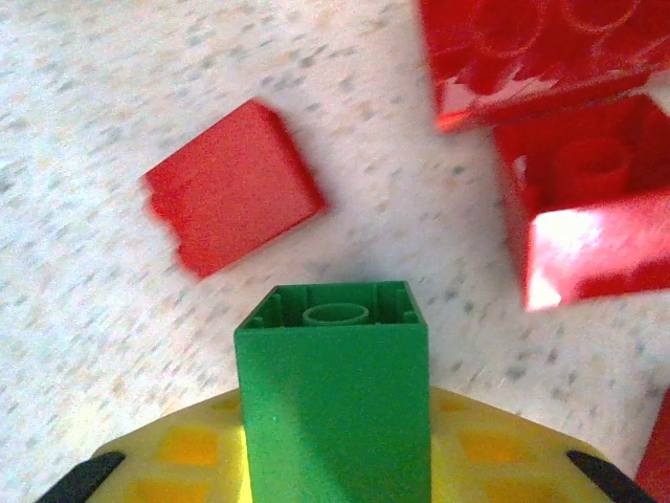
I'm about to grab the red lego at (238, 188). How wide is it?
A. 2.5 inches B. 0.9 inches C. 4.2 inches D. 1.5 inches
D
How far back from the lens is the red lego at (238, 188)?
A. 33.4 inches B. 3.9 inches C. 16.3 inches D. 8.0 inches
B
